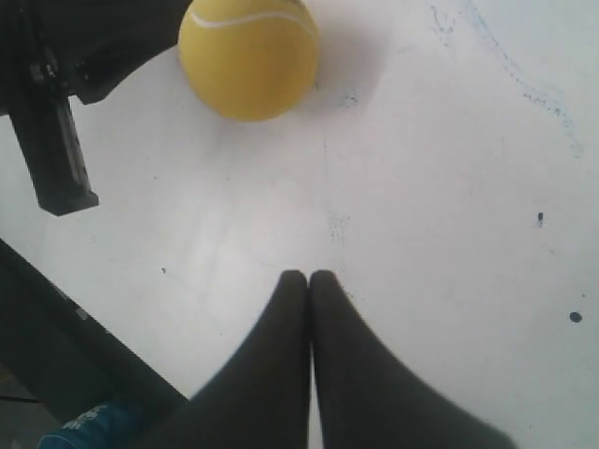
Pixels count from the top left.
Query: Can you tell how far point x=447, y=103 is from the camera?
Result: around 21.3 cm
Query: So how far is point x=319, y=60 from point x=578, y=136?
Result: around 12.1 cm
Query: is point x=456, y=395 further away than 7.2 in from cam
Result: yes
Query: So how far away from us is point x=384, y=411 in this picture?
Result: around 6.6 cm
